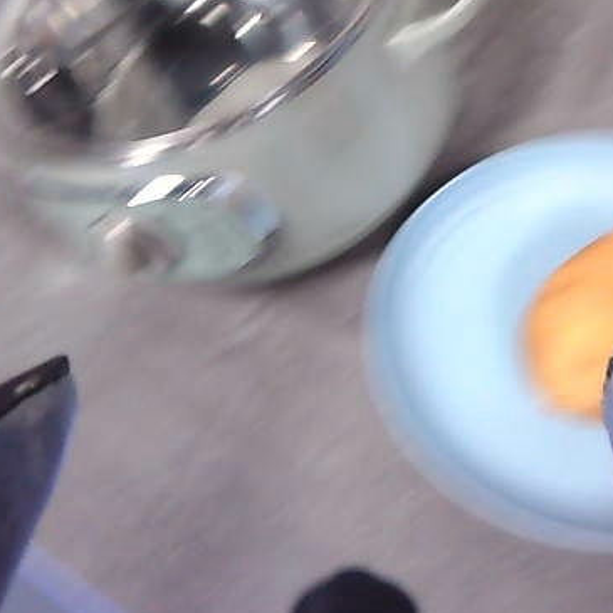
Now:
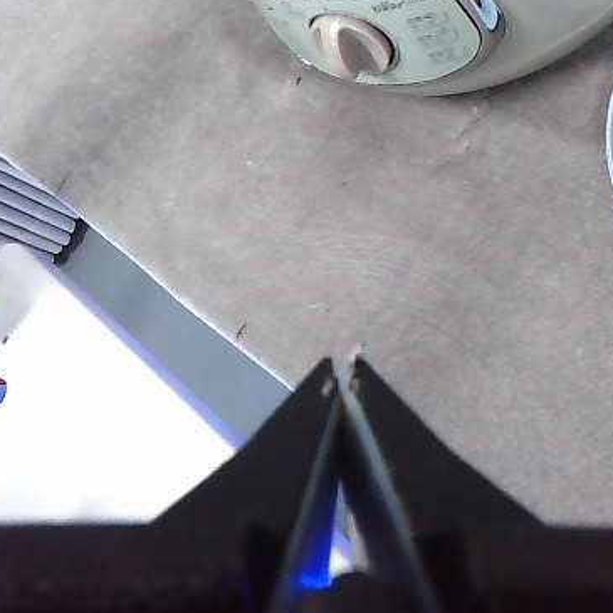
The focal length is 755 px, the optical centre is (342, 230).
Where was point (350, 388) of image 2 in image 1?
on the gripper
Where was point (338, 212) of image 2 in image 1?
[120, 401]
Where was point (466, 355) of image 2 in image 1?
[248, 548]
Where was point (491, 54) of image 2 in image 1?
[266, 257]
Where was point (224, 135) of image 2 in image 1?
out of view
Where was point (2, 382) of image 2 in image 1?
out of view
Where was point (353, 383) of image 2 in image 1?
on the gripper
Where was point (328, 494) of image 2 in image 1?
on the gripper
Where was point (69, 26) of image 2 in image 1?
out of view
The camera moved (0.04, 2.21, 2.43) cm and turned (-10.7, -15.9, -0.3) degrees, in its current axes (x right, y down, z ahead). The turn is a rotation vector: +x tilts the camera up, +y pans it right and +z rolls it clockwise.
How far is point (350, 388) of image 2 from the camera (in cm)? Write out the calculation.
Match in image 1: it moves with the camera, so can't triangulate
Depth by eye ≈ 11.6 cm
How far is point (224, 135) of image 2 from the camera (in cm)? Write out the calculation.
Match in image 1: out of view, so can't triangulate
Depth by eye ≈ 48.8 cm
